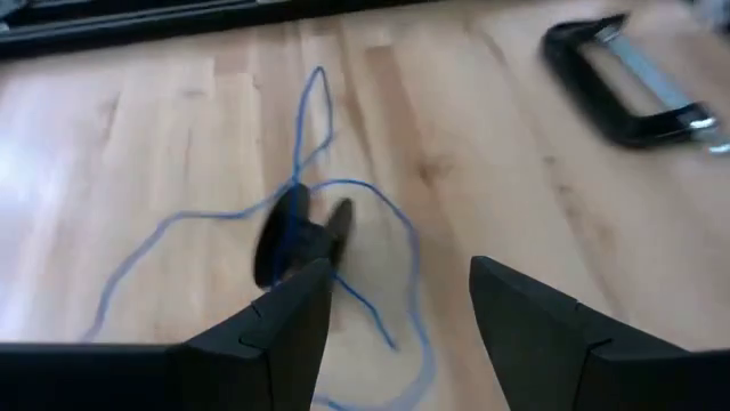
Camera-wise, the spot at (637,75) or the spot at (281,309), which is closer?
Answer:
spot at (281,309)
Need to know if the spot at (88,33) is further from the camera than the spot at (468,298).
Answer:
Yep.
Estimate the distance from the camera to the spot at (185,266). Measure in inches. No need to be exact.
Answer:
10
Where along the depth axis is the spot at (545,54), counting from the camera, in inches? No need to be exact.
Answer:
14
How far off is the spot at (580,225) from whoever took this picture, in inches? No need to be exact.
Answer:
10
